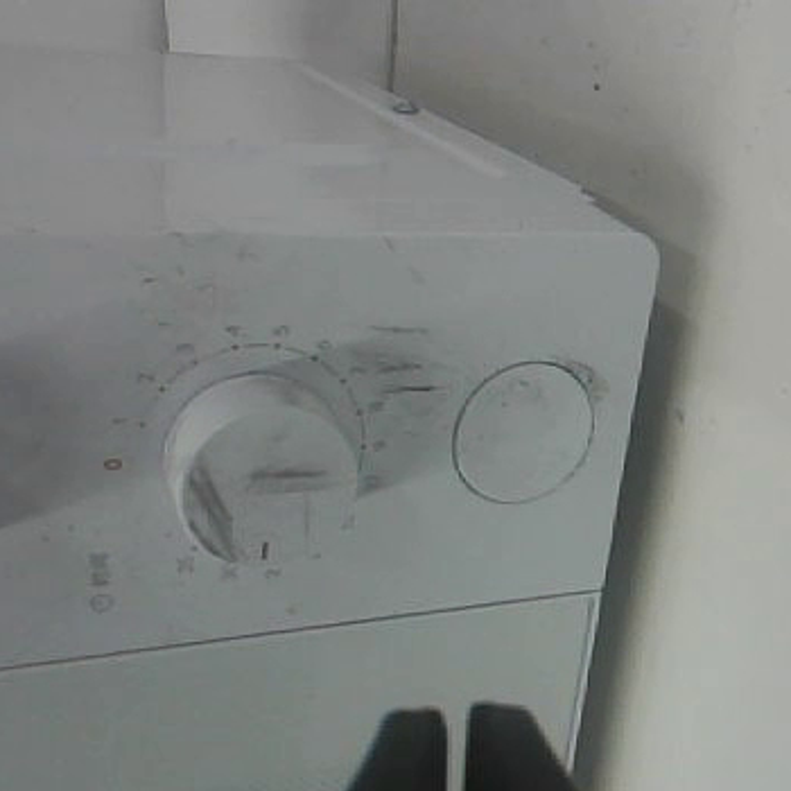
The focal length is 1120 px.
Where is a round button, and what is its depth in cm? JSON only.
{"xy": [523, 432], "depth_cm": 26.0}
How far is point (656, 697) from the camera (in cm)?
30.2
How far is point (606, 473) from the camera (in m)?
0.273
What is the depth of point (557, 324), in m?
0.251
